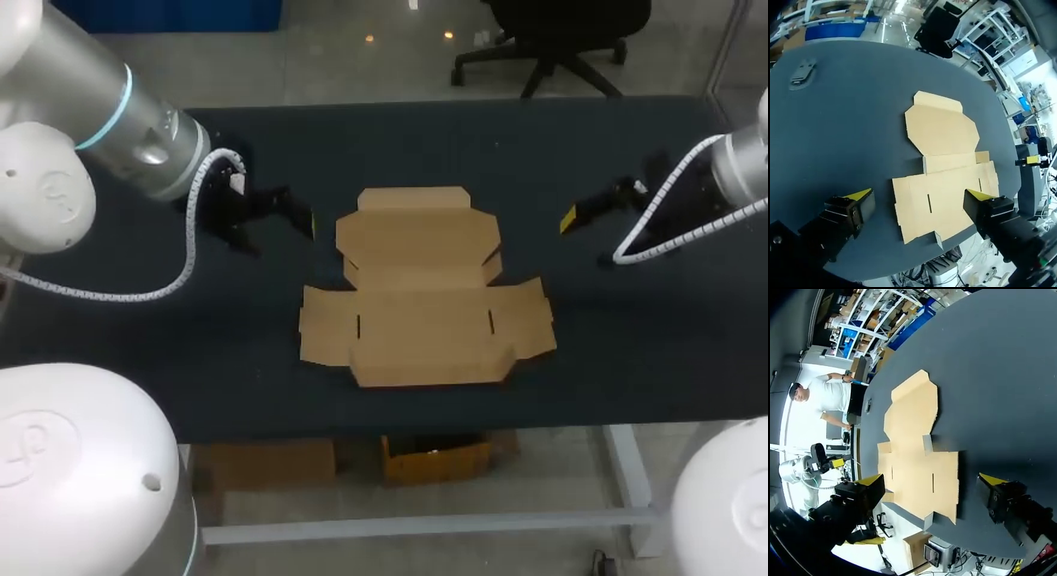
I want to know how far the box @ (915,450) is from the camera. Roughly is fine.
32 centimetres
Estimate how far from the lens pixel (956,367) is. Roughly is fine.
23 centimetres
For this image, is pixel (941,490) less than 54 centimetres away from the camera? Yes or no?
yes
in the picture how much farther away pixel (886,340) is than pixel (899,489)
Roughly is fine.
193 centimetres
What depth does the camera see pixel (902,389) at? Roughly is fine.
39 centimetres
